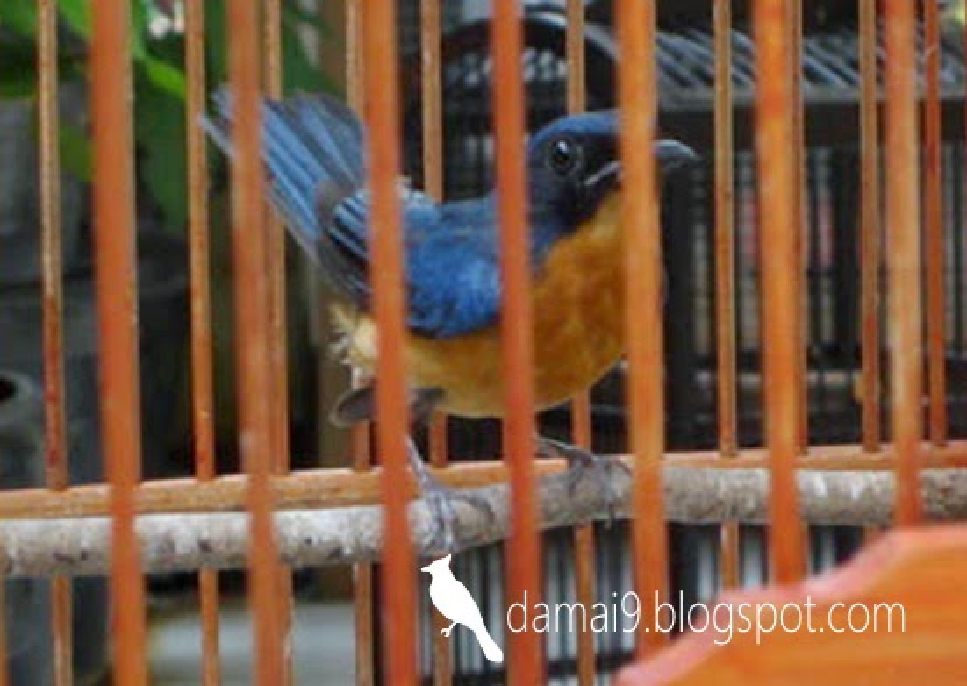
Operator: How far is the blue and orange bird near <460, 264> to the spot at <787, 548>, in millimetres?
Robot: Around 285 mm
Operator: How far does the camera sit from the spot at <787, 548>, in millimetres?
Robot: Around 598 mm
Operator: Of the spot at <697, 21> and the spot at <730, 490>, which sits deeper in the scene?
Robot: The spot at <697, 21>
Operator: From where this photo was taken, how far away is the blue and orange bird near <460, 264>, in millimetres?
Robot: Around 873 mm
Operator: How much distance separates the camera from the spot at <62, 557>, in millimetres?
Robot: Around 776 mm
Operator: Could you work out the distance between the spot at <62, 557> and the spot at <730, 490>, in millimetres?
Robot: Around 150 mm
